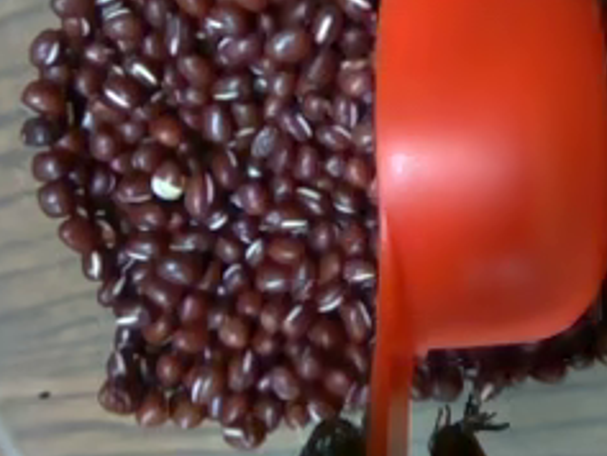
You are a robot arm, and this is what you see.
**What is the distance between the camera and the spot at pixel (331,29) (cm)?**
14.3 cm.

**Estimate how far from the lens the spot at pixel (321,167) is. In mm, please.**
148 mm.

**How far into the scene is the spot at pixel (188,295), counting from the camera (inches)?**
6.4 in.

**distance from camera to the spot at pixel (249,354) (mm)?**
160 mm.

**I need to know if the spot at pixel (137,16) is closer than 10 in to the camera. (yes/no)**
Yes.

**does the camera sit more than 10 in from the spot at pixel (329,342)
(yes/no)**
No.

